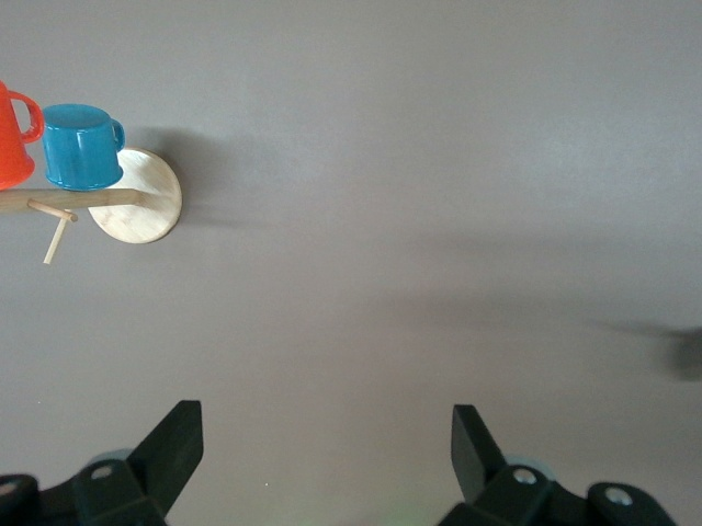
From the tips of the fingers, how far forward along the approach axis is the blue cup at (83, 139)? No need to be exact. 28cm
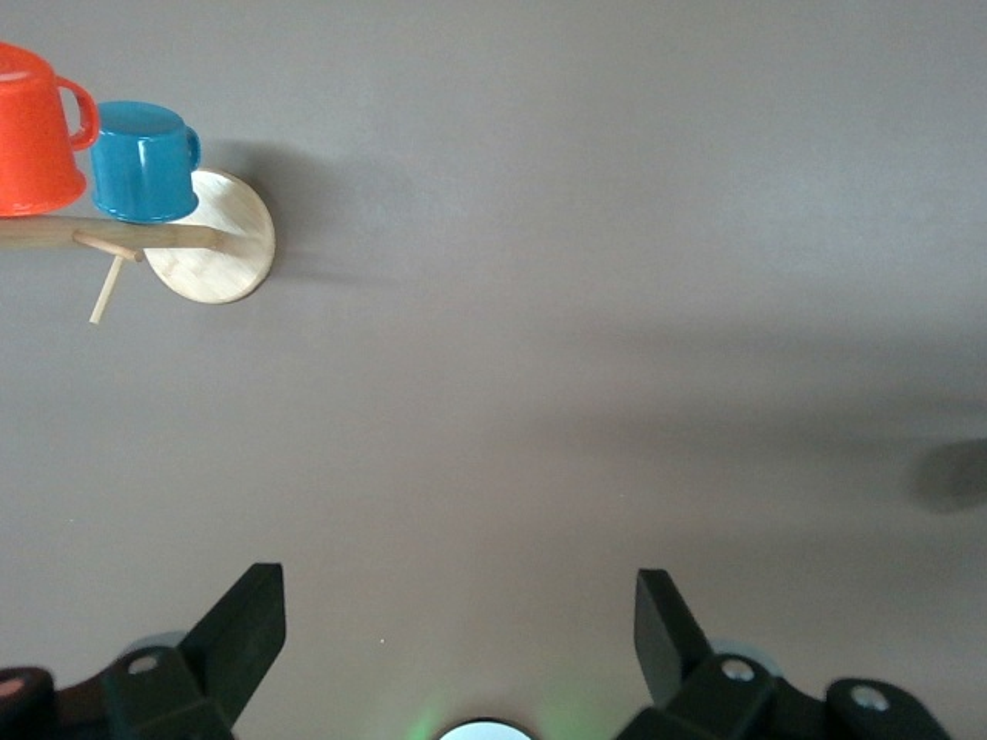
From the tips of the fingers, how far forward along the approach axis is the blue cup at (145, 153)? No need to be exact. 29cm
